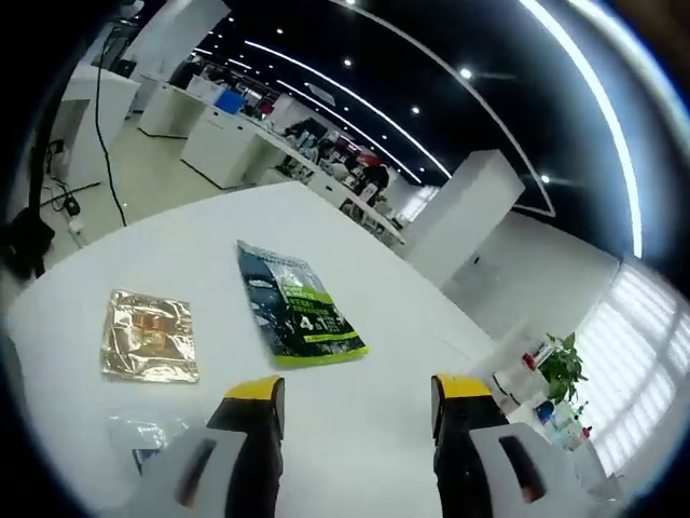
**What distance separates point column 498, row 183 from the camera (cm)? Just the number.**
228.0

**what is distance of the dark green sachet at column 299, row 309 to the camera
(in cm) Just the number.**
20.8

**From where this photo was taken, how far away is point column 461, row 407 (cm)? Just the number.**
7.2

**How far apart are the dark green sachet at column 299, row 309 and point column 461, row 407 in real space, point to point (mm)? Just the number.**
167

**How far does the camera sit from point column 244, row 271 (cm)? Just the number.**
19.3

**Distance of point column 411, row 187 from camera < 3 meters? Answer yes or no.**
no

